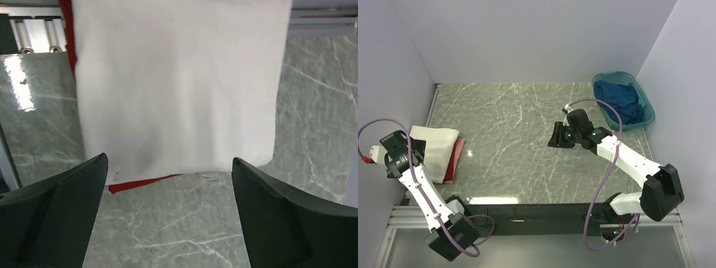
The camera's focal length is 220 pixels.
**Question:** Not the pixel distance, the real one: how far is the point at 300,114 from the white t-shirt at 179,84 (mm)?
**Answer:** 318 mm

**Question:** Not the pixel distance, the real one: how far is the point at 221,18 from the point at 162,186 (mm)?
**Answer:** 251 mm

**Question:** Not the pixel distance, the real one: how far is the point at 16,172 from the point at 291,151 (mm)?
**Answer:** 480 mm

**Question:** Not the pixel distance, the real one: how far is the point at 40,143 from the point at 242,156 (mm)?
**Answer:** 260 mm

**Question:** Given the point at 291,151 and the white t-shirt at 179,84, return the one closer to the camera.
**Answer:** the white t-shirt at 179,84

